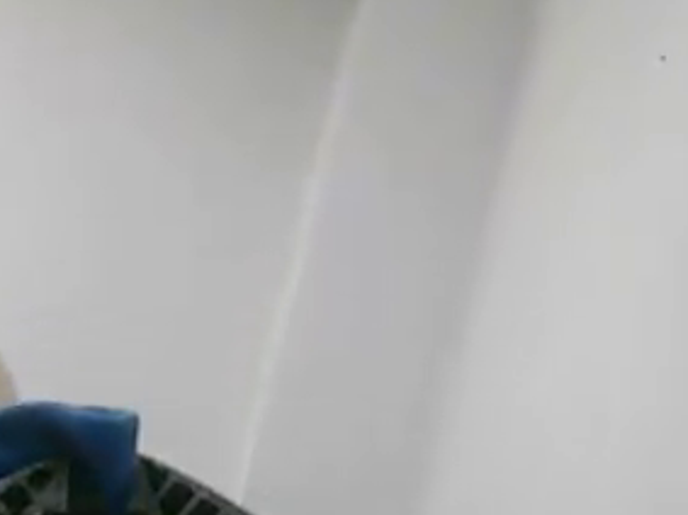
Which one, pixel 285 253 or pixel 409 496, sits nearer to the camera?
pixel 409 496

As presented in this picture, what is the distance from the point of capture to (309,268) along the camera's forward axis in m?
1.96

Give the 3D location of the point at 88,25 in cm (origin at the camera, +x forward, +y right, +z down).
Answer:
(214.9, -50.3, -46.3)

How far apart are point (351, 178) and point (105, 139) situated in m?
0.49

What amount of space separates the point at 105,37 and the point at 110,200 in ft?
1.09

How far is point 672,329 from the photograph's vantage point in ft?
4.23

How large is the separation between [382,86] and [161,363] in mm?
649

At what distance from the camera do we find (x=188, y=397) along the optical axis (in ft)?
6.64

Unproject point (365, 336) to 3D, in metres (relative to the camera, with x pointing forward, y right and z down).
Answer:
(1.919, 0.037, 0.136)

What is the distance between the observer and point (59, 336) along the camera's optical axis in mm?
2017

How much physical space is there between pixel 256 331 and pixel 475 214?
1.475ft

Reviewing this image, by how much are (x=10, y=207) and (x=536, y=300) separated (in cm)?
100.7

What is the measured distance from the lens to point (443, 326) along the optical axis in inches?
75.43

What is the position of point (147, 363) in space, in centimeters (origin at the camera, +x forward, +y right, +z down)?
(202.8, -36.4, 19.8)

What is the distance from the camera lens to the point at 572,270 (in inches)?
61.87

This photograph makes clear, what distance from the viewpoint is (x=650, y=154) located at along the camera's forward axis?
4.808ft

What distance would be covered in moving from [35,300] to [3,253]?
0.11 m

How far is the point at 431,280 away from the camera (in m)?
1.94

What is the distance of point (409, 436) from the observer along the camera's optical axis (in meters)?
1.87
